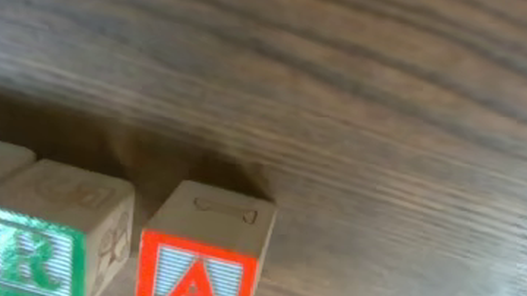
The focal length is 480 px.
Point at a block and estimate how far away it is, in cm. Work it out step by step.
Location: (207, 232)
Opposite edges: (141, 243), (259, 275)
Span in the image = √((259 - 141)² + (275 - 243)²) = 122 px
Actual span ≈ 3.1 cm
Depth = focal length × actual span / span in the image = 480 × 3.1 / 122 = 12.2 cm
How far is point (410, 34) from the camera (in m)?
0.122
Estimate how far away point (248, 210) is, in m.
0.138
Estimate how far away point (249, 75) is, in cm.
12.9
